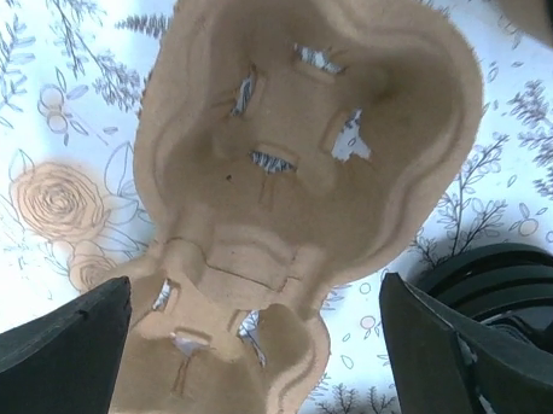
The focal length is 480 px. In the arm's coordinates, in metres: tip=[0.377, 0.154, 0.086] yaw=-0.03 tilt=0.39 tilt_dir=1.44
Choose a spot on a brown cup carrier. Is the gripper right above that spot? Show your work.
Brown cup carrier: pixel (250, 239)
Going straight down, the gripper lands at: (253, 242)
Gap right in the image ≈ -0.001 m
Gap up in the image ≈ 0.001 m
Image right, in the arm's axes = (cos(yaw), sin(yaw)) = (cos(-0.03), sin(-0.03)) = (1.000, -0.030)
Image up, in the arm's axes = (-sin(yaw), cos(yaw)) = (0.030, 1.000)
Move = gap right * image right + gap up * image up = -0.001 * (1.000, -0.030) + 0.001 * (0.030, 1.000) = (-0.001, 0.001) m
Target = tip + move = (0.377, 0.154) + (-0.001, 0.001) = (0.376, 0.155) m
Distance to move = sqrt((-0.001)^2 + 0.001^2) = 0.001 m
Lined up (within 0.02 m)? 0.001 < 0.02, so yes
